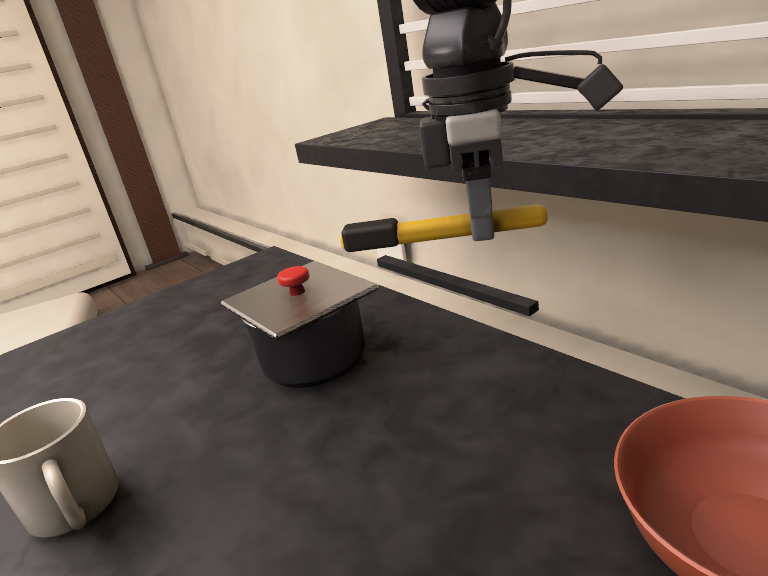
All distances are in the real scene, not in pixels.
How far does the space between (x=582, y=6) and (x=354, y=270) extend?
1224 mm

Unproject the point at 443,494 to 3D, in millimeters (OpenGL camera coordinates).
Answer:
(48, -167, -443)

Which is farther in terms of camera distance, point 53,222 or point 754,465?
point 53,222

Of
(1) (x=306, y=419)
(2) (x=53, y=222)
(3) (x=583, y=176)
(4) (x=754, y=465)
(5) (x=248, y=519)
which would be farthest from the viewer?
(2) (x=53, y=222)

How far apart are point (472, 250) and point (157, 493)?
1344 mm

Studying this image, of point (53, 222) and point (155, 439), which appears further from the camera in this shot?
point (53, 222)

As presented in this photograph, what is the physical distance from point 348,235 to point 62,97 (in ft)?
10.21

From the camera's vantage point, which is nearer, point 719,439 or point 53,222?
point 719,439

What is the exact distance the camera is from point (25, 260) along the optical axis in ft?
9.52

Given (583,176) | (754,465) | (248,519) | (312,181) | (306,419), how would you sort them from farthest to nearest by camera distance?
(312,181) → (583,176) → (306,419) → (248,519) → (754,465)

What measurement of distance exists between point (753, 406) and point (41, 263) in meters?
3.33

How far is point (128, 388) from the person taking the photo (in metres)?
0.68

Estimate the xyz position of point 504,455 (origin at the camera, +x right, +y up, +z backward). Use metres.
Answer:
(0.103, -0.144, -0.470)

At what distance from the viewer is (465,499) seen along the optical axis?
0.43 metres

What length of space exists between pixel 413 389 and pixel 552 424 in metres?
0.15

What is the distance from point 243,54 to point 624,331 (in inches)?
74.88

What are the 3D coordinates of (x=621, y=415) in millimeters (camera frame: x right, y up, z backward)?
(212, -114, -490)

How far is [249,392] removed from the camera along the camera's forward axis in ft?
2.04

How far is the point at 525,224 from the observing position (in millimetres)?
460

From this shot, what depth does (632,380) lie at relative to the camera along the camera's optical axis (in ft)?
1.74

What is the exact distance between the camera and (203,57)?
2.66 m

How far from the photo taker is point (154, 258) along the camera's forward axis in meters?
3.43

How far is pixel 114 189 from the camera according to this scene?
10.583 ft
